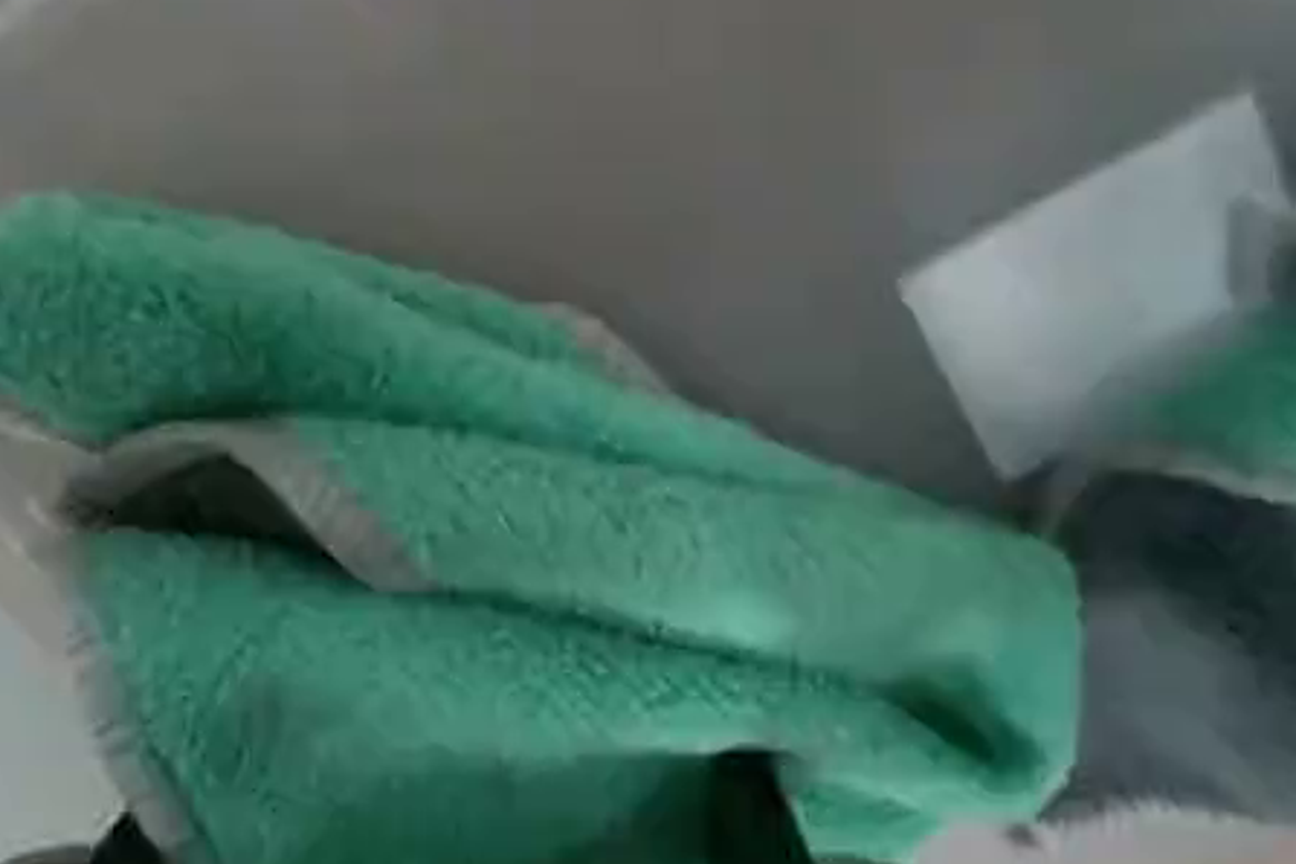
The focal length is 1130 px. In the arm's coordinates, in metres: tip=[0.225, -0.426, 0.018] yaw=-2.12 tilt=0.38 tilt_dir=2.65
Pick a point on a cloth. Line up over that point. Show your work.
Cloth: pixel (436, 595)
Where the gripper would land: (476, 775)
Offset right in the image ≈ -0.001 m
Offset up in the image ≈ 0.052 m
Image right, in the arm's axes = (cos(yaw), sin(yaw)) = (cos(-2.12), sin(-2.12)) = (-0.522, -0.853)
Image up, in the arm's axes = (-sin(yaw), cos(yaw)) = (0.853, -0.522)
Move = offset right × image right + offset up × image up = -0.001 × (-0.522, -0.853) + 0.052 × (0.853, -0.522) = (0.045, -0.026) m
Goal = tip + move = (0.225, -0.426) + (0.045, -0.026) = (0.270, -0.452) m
Length of the move = √(0.045² + (-0.026)²) = 0.052 m
Lined up already (within 0.02 m)? 0.052 ≥ 0.02, so no
